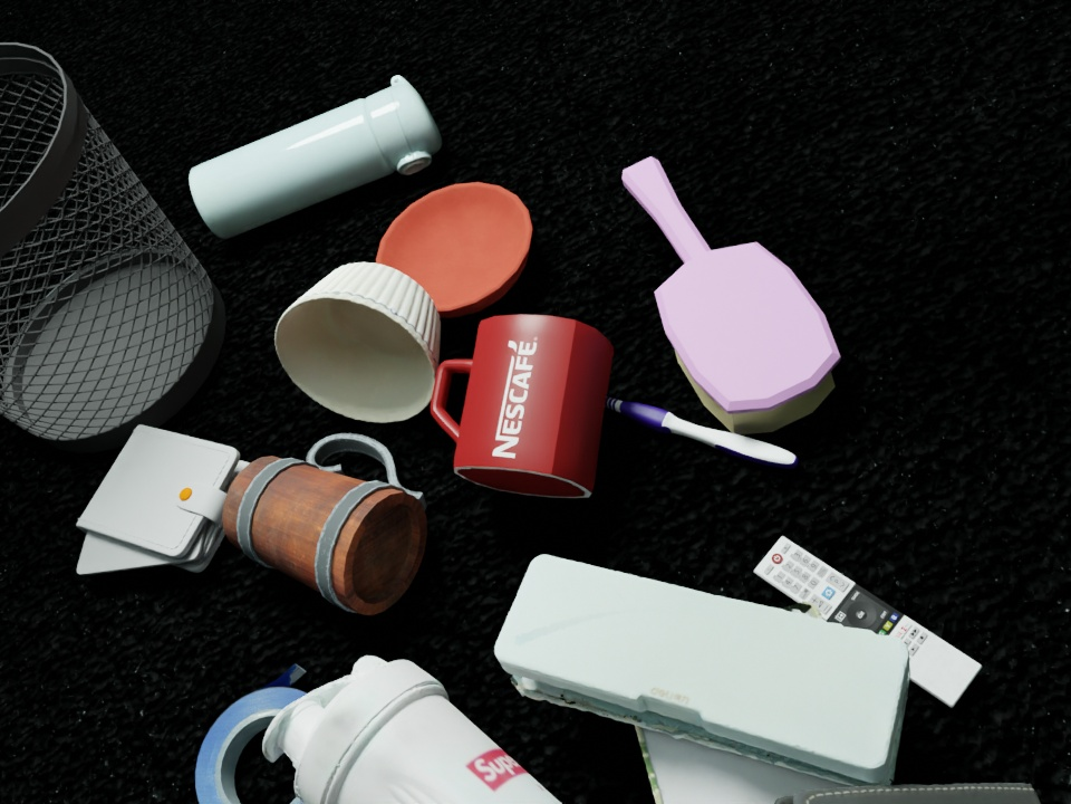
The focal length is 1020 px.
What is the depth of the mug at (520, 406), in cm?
65.0
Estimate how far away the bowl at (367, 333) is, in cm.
71.4
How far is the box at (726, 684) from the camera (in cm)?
51.1
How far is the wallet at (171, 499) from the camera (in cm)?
72.7
